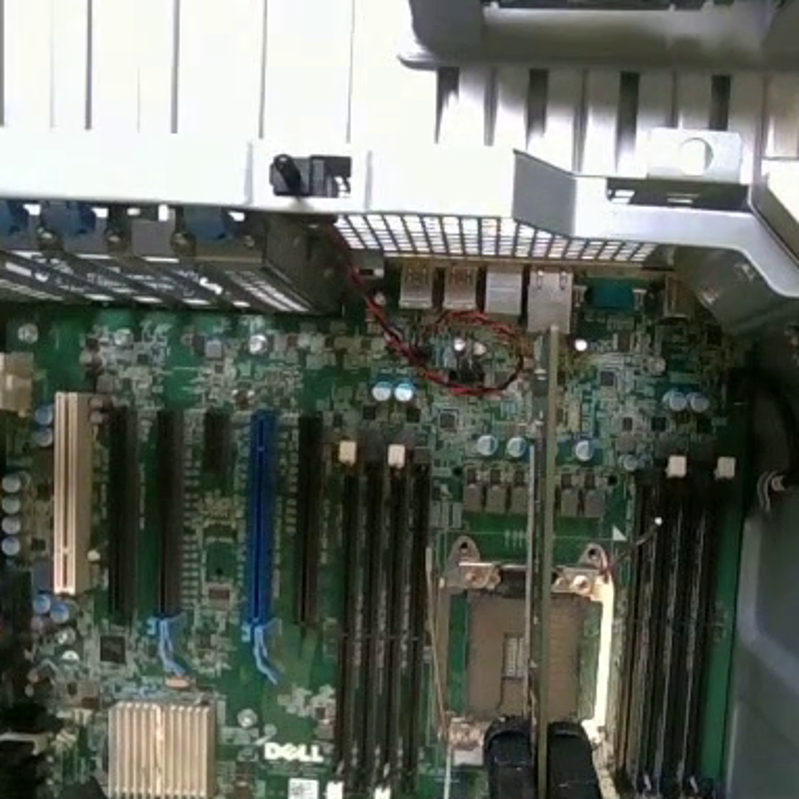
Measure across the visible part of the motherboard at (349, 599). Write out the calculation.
True size ≈ 30.7 cm
Edge pixels: (29, 623), (735, 572)
Apparent size = √((735 - 29)² + (623 - 572)²) = 708 px
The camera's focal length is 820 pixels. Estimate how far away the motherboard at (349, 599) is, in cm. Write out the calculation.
Depth = focal length · true size / apparent size = 820 · 30.7 / 708 = 35.6 cm
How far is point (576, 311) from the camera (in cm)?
34.7
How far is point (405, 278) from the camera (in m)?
0.33
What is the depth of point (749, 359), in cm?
35.0
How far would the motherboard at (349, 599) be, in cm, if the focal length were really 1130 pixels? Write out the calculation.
Depth = focal length · true size / apparent size = 1130 · 30.7 / 708 = 49.0 cm
